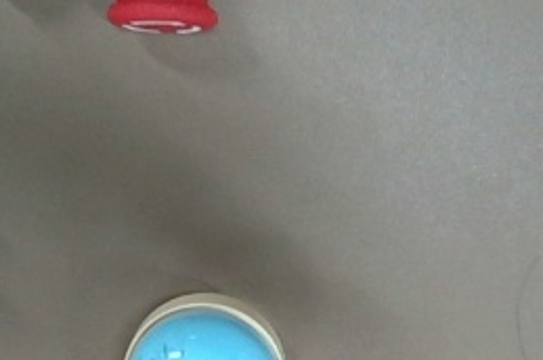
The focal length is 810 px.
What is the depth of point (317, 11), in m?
0.304
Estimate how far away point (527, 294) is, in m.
0.325
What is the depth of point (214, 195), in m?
0.316
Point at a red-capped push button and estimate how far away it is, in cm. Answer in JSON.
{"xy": [151, 3], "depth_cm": 27.0}
